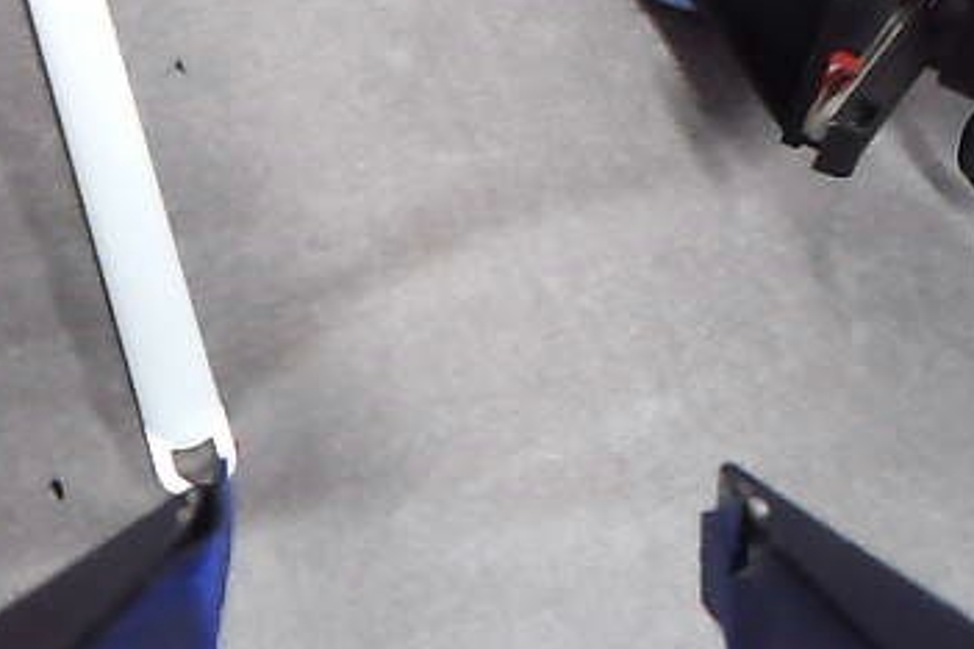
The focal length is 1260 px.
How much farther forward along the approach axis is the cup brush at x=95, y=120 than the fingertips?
Around 203mm
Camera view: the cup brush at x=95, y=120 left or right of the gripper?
Left
